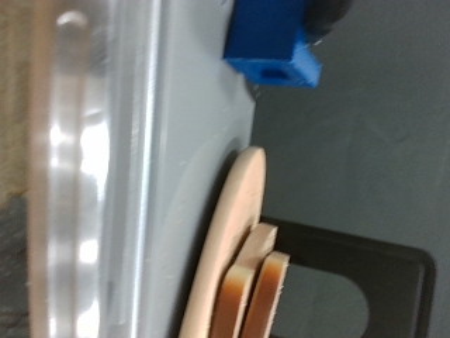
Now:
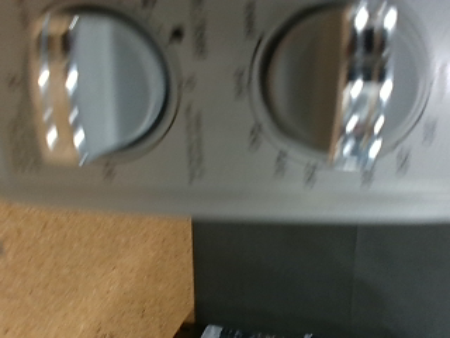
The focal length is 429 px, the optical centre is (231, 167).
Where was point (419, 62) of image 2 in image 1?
out of view
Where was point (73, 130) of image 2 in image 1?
out of view
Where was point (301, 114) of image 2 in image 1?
out of view
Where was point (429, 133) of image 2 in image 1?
out of view
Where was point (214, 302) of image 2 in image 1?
out of view
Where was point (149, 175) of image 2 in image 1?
out of view
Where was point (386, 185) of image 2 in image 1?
out of view
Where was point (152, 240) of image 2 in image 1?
out of view
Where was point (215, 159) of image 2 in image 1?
out of view
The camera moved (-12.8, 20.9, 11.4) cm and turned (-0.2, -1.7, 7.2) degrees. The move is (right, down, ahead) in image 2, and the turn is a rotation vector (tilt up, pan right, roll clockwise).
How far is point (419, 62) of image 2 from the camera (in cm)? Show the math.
Match in image 1: out of view, so can't triangulate
Estimated depth ~ 9.7 cm
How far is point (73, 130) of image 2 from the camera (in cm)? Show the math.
Match in image 1: out of view, so can't triangulate
Estimated depth ~ 9.3 cm
